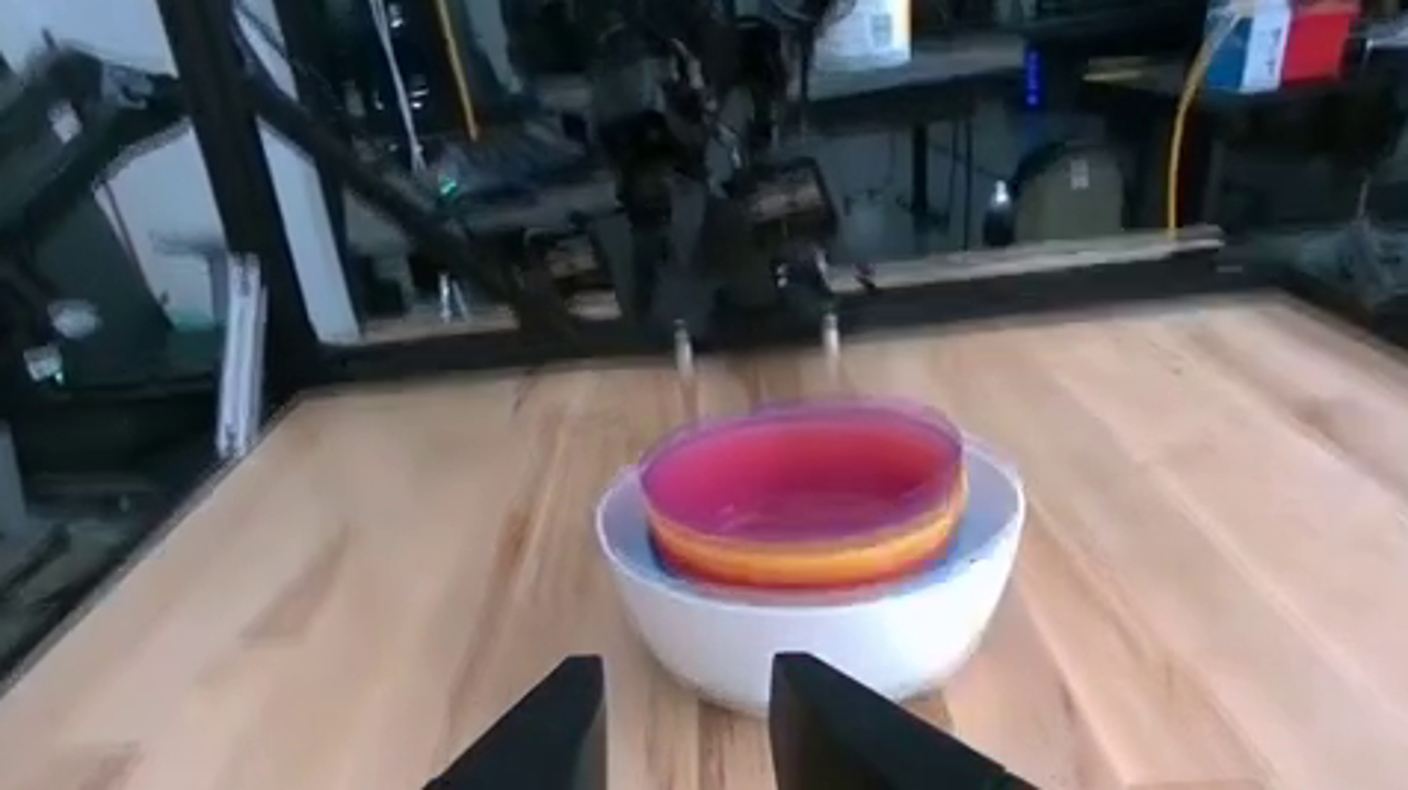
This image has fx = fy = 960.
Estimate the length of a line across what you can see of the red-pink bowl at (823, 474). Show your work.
Real span ≈ 12.0 cm
Opposite edges: (640, 474), (959, 474)
Span in the image = 959 - 640 = 319 px
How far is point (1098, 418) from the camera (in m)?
0.546
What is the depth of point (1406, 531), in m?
0.403
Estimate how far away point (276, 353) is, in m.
0.780
